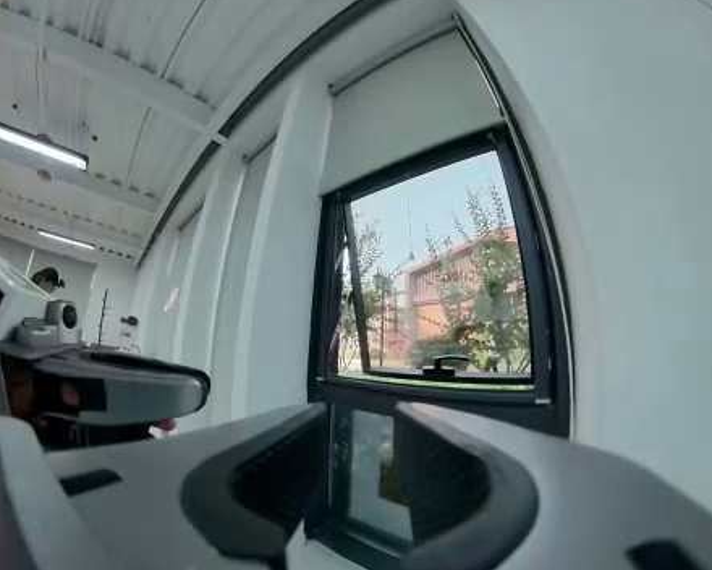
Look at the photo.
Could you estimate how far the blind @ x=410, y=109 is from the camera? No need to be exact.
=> 775mm.
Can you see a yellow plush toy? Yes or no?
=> No.
